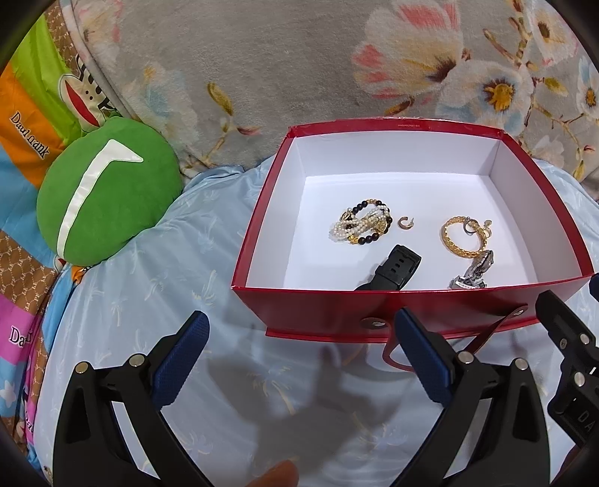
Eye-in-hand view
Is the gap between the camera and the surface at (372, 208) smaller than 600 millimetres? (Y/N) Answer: Y.
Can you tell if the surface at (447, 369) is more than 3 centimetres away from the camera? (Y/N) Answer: Y.
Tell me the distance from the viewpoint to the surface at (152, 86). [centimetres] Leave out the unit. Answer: 28.0
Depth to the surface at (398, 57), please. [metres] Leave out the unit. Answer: 0.223
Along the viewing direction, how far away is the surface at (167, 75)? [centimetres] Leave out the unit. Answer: 26.4
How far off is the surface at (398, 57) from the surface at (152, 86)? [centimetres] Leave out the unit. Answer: 41.0
